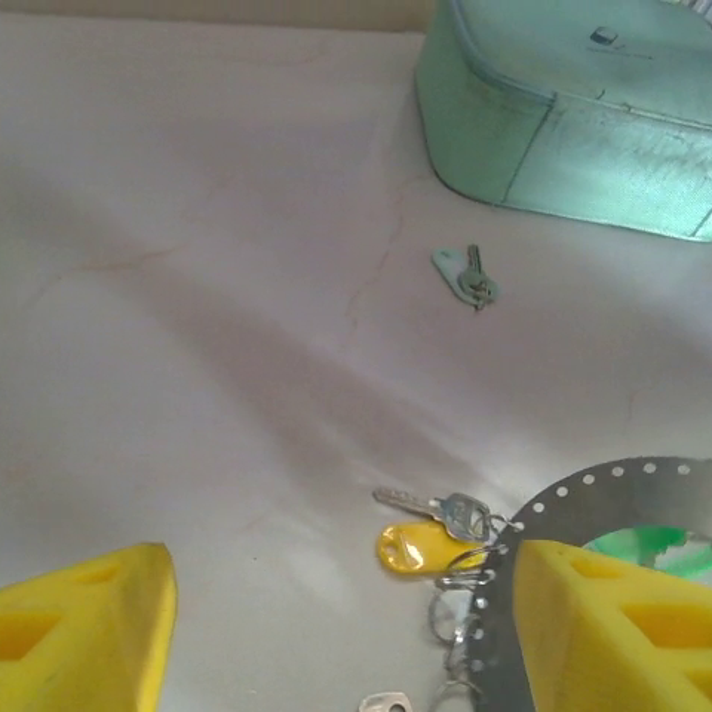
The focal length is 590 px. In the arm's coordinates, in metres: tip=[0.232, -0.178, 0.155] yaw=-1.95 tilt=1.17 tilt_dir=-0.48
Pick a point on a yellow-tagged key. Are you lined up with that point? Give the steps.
Yellow-tagged key: pixel (422, 551)
Going straight down, the gripper lands: below the image
Gap right in the image ~ 0.066 m
Gap up in the image ~ 0.064 m
Image right, in the arm's axes = (cos(yaw), sin(yaw)) = (cos(-1.95), sin(-1.95)) = (-0.370, -0.929)
Image up, in the arm's axes = (-sin(yaw), cos(yaw)) = (0.929, -0.370)
Move = gap right * image right + gap up * image up = 0.066 * (-0.370, -0.929) + 0.064 * (0.929, -0.370) = (0.035, -0.085) m
New position = tip + move = (0.232, -0.178) + (0.035, -0.085) = (0.267, -0.263) m
Distance to move = sqrt(0.035**2 + (-0.085)**2) = 0.092 m
Lined up (within 0.02 m)? 0.092 >= 0.02, so no
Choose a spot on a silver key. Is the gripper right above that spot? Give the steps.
Silver key: pixel (445, 509)
Going straight down, the gripper lands: below the image
Gap right in the image ~ 0.079 m
Gap up in the image ~ 0.085 m
Image right, in the arm's axes = (cos(yaw), sin(yaw)) = (cos(-1.95), sin(-1.95)) = (-0.370, -0.929)
Image up, in the arm's axes = (-sin(yaw), cos(yaw)) = (0.929, -0.370)
Move = gap right * image right + gap up * image up = 0.079 * (-0.370, -0.929) + 0.085 * (0.929, -0.370) = (0.050, -0.105) m
New position = tip + move = (0.232, -0.178) + (0.050, -0.105) = (0.282, -0.283) m
Distance to move = sqrt(0.050**2 + (-0.105)**2) = 0.116 m
Lined up (within 0.02 m)? 0.116 >= 0.02, so no
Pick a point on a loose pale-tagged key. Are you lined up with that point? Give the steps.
Loose pale-tagged key: pixel (466, 273)
Going straight down, the gripper lands: below the image
Gap right in the image ~ 0.109 m
Gap up in the image ~ 0.242 m
Image right, in the arm's axes = (cos(yaw), sin(yaw)) = (cos(-1.95), sin(-1.95)) = (-0.370, -0.929)
Image up, in the arm's axes = (-sin(yaw), cos(yaw)) = (0.929, -0.370)
Move = gap right * image right + gap up * image up = 0.109 * (-0.370, -0.929) + 0.242 * (0.929, -0.370) = (0.184, -0.191) m
New position = tip + move = (0.232, -0.178) + (0.184, -0.191) = (0.416, -0.369) m
Distance to move = sqrt(0.184**2 + (-0.191)**2) = 0.265 m
Lined up (within 0.02 m)? 0.265 >= 0.02, so no
